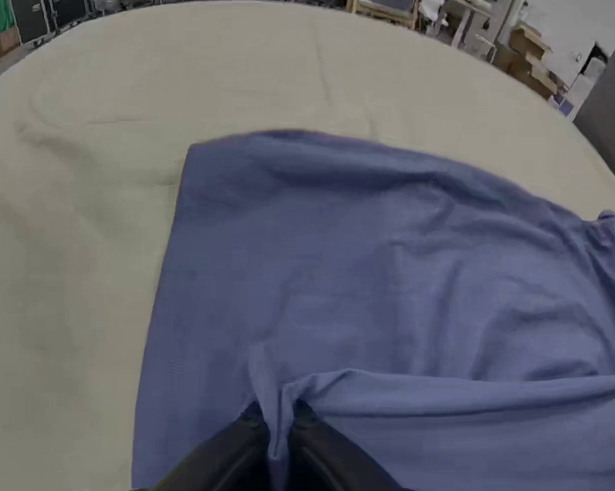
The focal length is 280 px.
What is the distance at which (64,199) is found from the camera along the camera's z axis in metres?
0.147

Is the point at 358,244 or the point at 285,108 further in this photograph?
the point at 285,108

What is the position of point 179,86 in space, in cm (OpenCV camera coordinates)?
(-12.6, -17.1, 24.7)

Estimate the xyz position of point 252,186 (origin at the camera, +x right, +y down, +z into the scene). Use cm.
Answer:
(-3.4, -3.8, 17.7)

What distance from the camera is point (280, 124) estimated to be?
8.68 inches

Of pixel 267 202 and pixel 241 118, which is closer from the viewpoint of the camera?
pixel 267 202

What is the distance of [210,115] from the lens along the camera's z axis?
21.8 cm

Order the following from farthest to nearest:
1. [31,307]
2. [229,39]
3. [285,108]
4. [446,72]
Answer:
[446,72]
[229,39]
[285,108]
[31,307]

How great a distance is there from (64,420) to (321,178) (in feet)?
0.668

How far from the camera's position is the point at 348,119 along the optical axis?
0.243 m

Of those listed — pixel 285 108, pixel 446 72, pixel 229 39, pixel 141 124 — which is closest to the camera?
pixel 141 124

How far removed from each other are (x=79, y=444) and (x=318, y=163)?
0.210 metres

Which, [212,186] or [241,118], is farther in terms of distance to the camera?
[241,118]

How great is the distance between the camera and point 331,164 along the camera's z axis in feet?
0.619

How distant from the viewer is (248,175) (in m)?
0.177

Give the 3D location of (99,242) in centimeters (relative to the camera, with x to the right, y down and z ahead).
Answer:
(-11.9, -0.5, 13.4)

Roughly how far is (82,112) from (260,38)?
29.5 centimetres

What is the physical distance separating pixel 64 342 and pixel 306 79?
0.319 meters

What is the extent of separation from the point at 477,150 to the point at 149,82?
365mm

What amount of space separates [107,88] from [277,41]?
0.257 meters

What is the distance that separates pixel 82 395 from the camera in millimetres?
88

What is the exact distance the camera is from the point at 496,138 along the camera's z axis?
0.310m

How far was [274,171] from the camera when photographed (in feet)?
0.597
